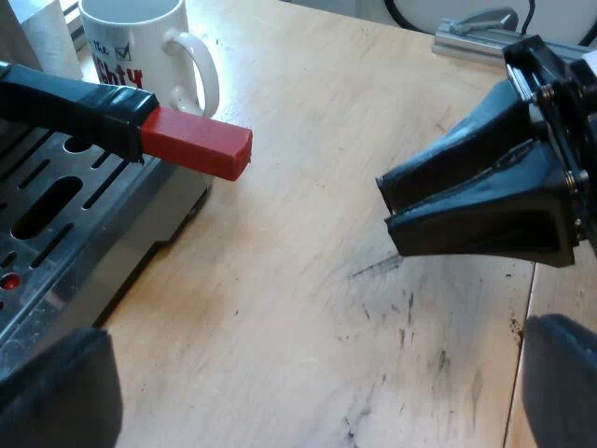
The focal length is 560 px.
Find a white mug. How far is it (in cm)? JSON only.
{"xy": [140, 47], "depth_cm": 43.5}
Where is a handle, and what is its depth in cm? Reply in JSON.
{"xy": [65, 103], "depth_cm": 25.1}
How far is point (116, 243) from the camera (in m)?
0.340
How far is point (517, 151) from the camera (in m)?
0.222
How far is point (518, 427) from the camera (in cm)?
32.5
